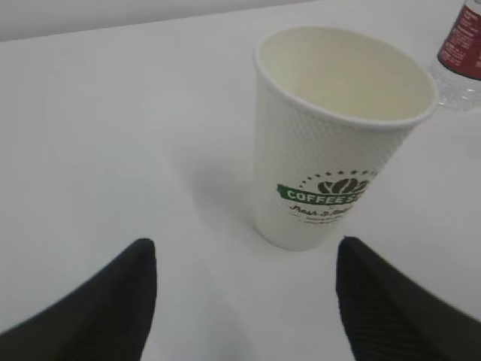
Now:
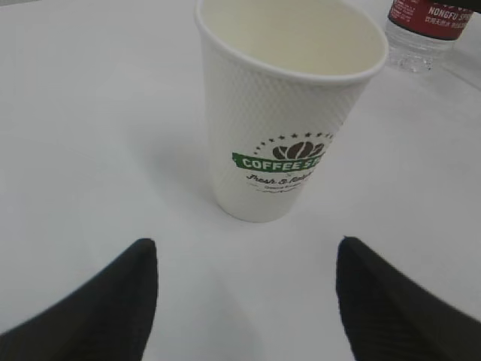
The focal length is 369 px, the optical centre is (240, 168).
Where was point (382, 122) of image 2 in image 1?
[422, 156]
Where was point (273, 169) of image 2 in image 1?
[317, 202]
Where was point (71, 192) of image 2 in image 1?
[122, 212]
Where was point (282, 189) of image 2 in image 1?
[323, 220]
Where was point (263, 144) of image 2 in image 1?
[309, 178]
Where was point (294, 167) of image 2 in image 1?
[337, 201]
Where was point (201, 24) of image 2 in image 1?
[258, 68]
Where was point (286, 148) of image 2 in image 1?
[332, 183]
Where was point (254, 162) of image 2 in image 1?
[298, 194]
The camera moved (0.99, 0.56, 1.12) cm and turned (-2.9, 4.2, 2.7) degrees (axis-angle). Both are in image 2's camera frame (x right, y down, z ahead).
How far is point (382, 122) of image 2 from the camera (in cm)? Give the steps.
Match in image 1: (422, 156)
Lens distortion: small
With the camera's turn undone = (422, 156) rotated by (2.9, -4.2, -2.7) degrees = (389, 130)
Shift in y = 130 - 122 = 8 px, too small to triangulate
Estimated depth: about 32.4 cm
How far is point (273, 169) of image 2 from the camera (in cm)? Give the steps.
Match in image 1: (317, 202)
Lens distortion: small
With the camera's turn undone = (317, 202) rotated by (2.9, -4.2, -2.7) degrees = (290, 180)
Shift in x = 290 - 273 = 17 px
Pixels from centre = 290 - 240 = 50 px
Depth = (focal length * move right - pixels from centre * move ahead) / shift = (369 * 0.99 - 50 * 1.12) / 17 = (365.31 - 56) / 17 = 309.31 / 17 = 18.2 cm
